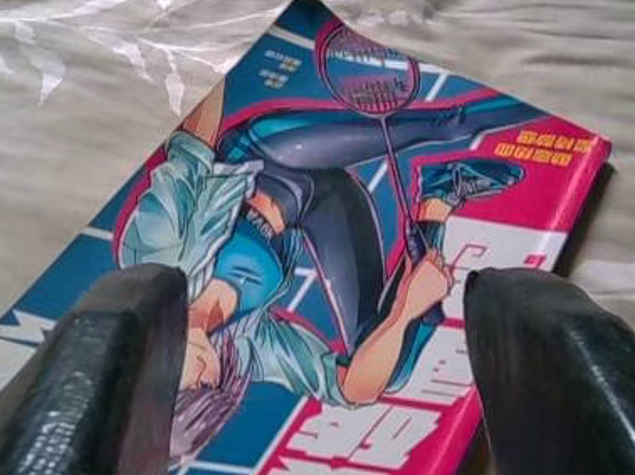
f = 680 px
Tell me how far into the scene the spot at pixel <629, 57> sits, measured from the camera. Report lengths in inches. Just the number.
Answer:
12.1
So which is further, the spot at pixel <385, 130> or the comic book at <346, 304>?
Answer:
spot at pixel <385, 130>
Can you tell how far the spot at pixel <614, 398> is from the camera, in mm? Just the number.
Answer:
64
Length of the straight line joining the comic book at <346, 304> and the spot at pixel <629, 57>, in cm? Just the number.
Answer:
18.4
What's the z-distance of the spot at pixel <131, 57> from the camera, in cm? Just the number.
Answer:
31.4
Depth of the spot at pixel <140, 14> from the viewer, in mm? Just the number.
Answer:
332
